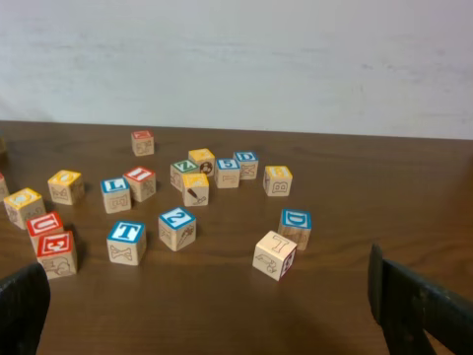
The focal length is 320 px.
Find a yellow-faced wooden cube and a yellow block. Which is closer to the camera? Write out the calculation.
Yellow-faced wooden cube: at (24, 202), depth ≈ 34.6 cm
Yellow block: at (194, 180), depth ≈ 40.1 cm
Comparison: 34.6 < 40.1
Answer: yellow-faced wooden cube
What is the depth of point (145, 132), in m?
0.513
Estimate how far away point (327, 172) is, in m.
0.502
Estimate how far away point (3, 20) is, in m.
0.526
